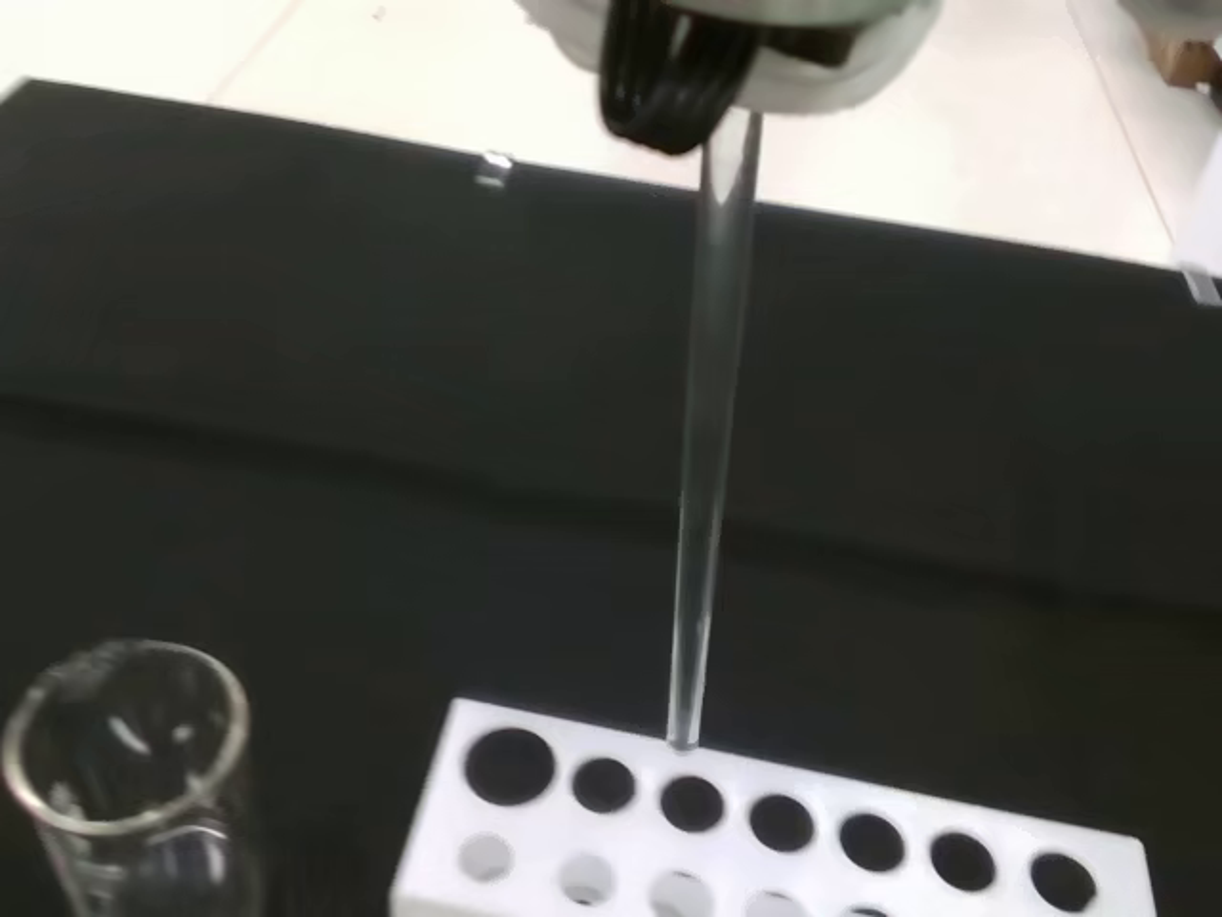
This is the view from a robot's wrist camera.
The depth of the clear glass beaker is 39 cm.
